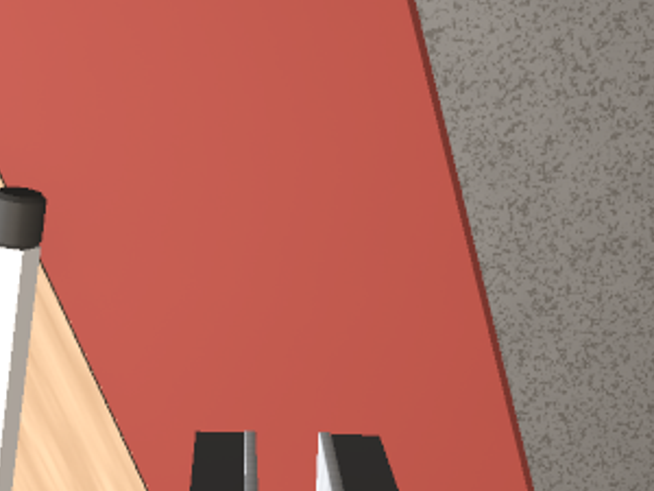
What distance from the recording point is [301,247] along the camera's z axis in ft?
0.565

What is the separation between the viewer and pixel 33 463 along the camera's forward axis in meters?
0.176

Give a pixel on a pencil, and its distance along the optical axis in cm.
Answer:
(1, 374), 16.0 cm

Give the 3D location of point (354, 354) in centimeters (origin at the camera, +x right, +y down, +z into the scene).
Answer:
(0.5, 2.3, 18.0)

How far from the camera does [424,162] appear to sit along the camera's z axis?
0.560 ft

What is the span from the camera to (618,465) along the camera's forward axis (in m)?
1.105

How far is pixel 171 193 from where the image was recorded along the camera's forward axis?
16.6cm

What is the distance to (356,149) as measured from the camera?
0.168 meters

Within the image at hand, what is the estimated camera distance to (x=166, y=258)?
16.9 centimetres

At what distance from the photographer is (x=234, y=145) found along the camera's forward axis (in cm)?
16.5
